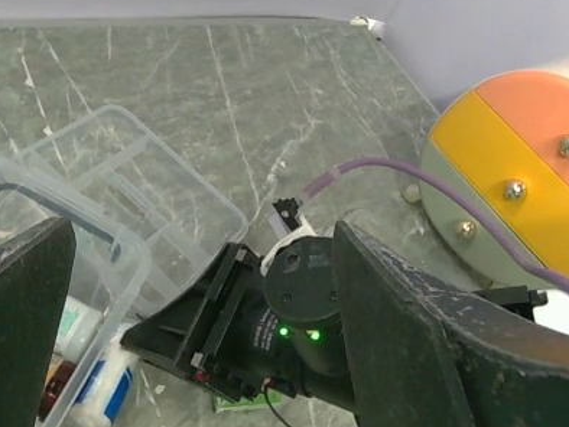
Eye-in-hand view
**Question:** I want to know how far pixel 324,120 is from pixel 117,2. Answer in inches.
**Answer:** I get 12.6 inches.

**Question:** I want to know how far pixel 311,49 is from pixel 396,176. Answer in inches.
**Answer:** I get 9.7 inches.

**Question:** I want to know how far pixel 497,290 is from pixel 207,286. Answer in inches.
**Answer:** I get 7.7 inches.

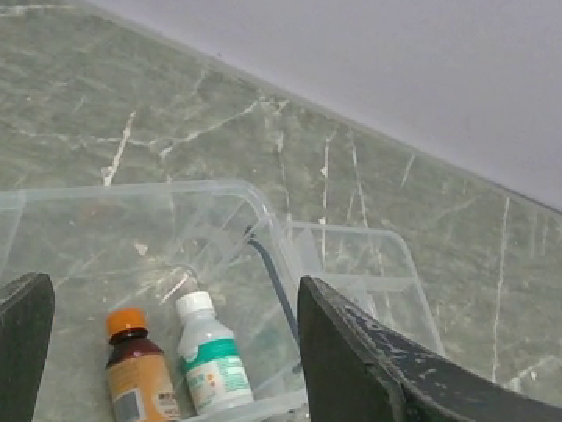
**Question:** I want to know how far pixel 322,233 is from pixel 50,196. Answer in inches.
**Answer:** I get 12.9 inches.

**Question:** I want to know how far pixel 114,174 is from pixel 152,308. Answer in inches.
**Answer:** I get 5.4 inches.

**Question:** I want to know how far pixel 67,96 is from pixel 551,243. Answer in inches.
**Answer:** I get 24.7 inches.

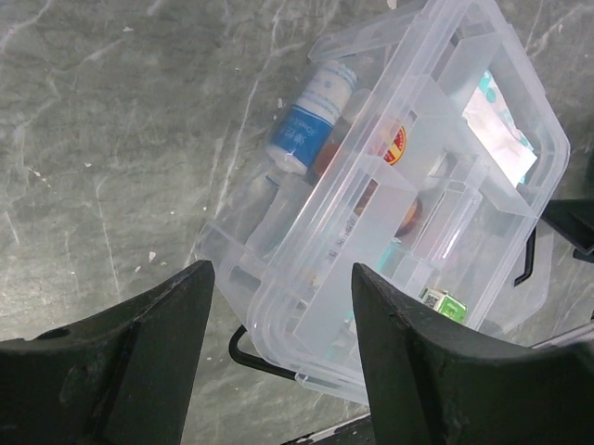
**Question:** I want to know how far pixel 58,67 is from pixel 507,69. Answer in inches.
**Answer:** I get 10.1 inches.

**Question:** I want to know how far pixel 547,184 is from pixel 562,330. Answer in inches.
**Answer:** I get 20.8 inches.

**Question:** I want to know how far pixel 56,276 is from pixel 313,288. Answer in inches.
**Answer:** I get 6.5 inches.

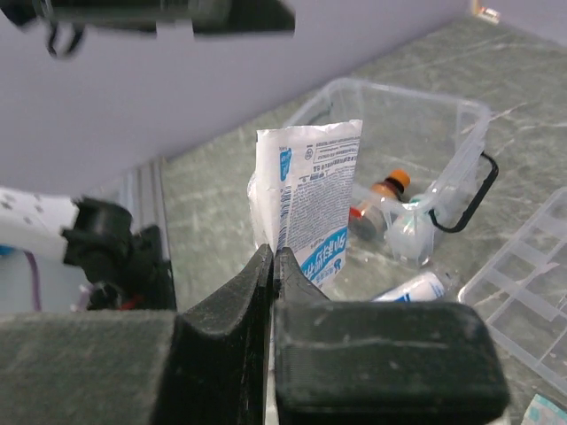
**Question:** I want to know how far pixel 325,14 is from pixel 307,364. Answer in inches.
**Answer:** I get 28.1 inches.

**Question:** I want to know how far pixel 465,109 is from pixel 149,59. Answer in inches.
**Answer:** I get 19.9 inches.

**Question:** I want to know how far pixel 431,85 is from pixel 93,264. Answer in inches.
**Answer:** I get 23.2 inches.

